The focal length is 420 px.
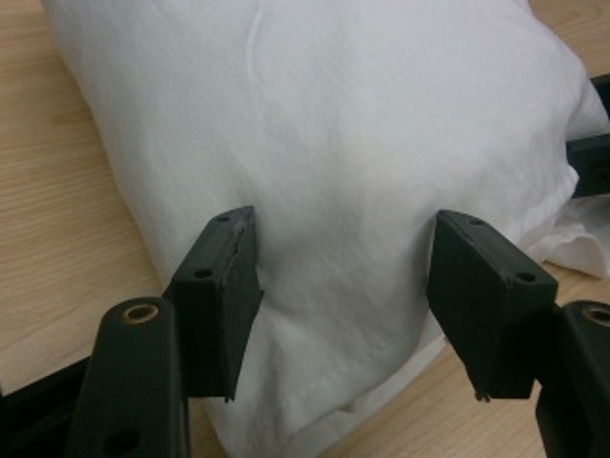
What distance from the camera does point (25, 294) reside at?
0.138 metres

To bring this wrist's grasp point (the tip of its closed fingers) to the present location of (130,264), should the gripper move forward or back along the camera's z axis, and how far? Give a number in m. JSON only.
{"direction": "forward", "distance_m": 0.036}

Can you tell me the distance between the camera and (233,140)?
0.112 metres

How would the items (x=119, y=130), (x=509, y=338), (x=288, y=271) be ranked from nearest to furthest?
(x=509, y=338), (x=288, y=271), (x=119, y=130)

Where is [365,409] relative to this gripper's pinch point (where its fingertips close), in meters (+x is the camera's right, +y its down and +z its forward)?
(0.009, 0.050, 0.017)

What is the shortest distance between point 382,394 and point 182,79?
4.57 inches

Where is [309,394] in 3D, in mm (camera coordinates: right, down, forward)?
(1, 38, 96)

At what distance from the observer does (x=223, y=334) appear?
7.4 cm

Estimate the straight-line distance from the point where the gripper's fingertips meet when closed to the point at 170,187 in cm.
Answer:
5.1

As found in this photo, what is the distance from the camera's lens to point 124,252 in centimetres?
15.2

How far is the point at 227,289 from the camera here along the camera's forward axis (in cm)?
7.6

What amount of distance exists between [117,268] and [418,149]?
11.1 centimetres

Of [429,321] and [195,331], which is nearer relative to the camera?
[195,331]

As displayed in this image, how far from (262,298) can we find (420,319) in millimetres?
41

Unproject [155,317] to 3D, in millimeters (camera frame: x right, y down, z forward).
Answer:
(-24, 14, 66)

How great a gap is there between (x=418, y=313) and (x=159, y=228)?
0.073 meters

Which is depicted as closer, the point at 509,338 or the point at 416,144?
the point at 509,338

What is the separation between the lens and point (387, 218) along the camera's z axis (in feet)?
0.324

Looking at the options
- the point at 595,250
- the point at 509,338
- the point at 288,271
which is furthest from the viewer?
the point at 595,250

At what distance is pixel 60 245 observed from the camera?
150mm

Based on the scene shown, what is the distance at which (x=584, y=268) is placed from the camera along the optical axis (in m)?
0.180

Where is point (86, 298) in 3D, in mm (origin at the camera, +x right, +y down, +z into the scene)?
(-74, 24, 140)

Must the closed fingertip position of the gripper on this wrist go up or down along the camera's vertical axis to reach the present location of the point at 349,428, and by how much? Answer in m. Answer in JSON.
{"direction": "down", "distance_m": 0.049}

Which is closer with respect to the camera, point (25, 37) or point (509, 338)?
point (509, 338)

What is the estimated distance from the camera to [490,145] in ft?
0.378
